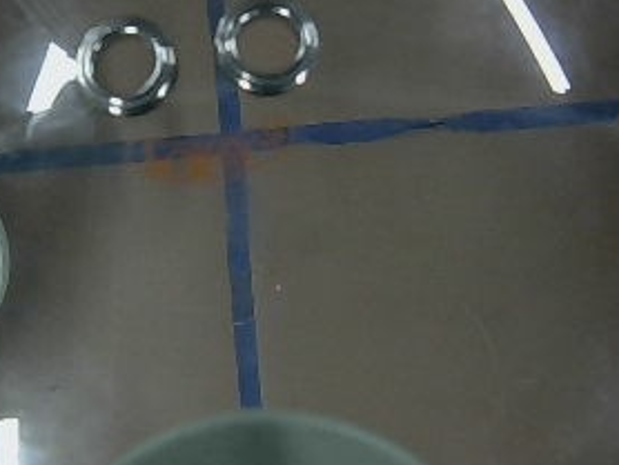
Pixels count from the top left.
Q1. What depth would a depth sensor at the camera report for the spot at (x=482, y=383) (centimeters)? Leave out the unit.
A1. 50.0

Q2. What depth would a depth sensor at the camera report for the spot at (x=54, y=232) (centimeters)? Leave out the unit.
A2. 47.1

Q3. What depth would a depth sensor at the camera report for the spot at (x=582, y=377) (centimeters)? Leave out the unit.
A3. 50.4

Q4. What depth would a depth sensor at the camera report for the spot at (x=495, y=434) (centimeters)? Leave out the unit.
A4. 50.4

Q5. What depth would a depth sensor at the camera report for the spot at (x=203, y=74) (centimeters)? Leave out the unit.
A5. 46.5

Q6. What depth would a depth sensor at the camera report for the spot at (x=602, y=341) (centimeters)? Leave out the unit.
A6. 50.2

